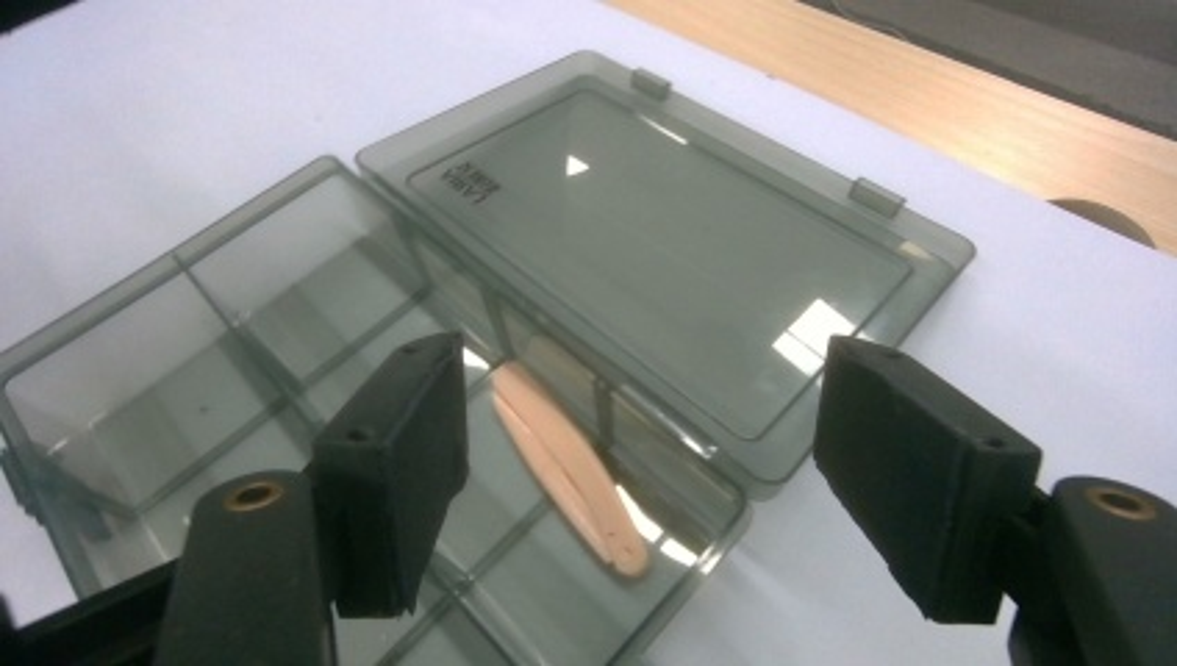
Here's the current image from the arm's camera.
camera-to-pink stick distance: 7.4 inches
width of the pink stick in scene: 0.7 inches
length of the pink stick: 3.2 inches
